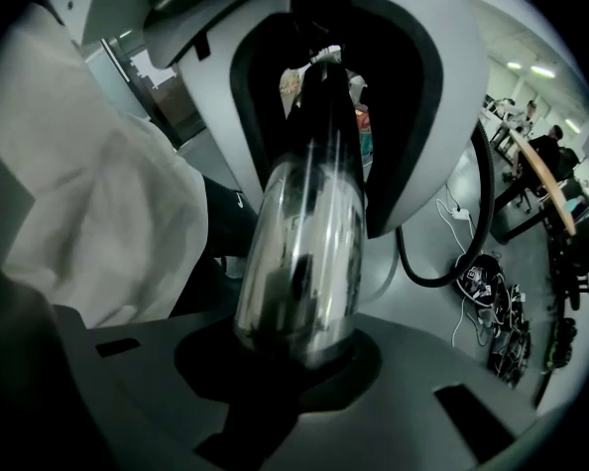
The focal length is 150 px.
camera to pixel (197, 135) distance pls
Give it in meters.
I'd say 1.921 meters.

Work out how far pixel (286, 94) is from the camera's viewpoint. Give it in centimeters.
216.2 centimeters, roughly.

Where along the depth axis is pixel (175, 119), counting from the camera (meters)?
I'd say 1.496 meters.

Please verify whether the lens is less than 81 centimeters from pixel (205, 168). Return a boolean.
false

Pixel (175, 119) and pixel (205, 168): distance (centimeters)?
Approximately 121.2 centimeters.

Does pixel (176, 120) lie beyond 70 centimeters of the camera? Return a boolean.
true

